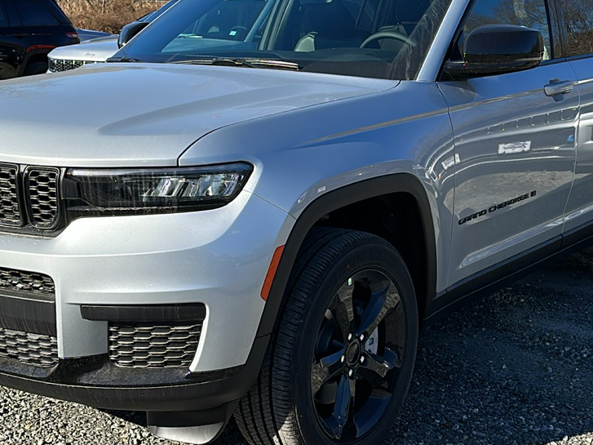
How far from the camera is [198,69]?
12.8 ft

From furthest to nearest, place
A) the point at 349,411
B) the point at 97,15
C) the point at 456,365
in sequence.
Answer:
the point at 97,15 > the point at 456,365 > the point at 349,411

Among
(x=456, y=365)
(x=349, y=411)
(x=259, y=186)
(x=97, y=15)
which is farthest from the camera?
(x=97, y=15)

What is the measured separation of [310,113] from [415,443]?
133 centimetres

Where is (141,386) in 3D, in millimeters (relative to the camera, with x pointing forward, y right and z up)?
(2834, -449, -474)

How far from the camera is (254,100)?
10.6ft

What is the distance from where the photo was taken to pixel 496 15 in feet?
13.6

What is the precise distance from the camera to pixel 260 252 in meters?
2.81

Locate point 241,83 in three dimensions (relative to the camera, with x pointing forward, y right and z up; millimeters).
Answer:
(3534, -199, 506)

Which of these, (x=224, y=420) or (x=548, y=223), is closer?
(x=224, y=420)

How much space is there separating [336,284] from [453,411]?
110 cm

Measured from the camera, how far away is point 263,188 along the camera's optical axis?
2.85 m

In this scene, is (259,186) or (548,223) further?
(548,223)

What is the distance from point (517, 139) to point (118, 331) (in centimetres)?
202

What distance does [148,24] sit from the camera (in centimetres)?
495

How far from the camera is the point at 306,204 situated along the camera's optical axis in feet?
9.71

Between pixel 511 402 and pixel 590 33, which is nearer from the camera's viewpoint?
pixel 511 402

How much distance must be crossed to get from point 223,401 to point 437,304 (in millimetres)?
1167

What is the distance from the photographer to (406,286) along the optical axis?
347cm

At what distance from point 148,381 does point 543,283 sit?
3407 mm

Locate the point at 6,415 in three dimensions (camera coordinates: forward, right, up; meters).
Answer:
(3.80, -1.13, -0.75)

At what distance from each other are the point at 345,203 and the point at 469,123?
88 centimetres

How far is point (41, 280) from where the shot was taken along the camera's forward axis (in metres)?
2.85
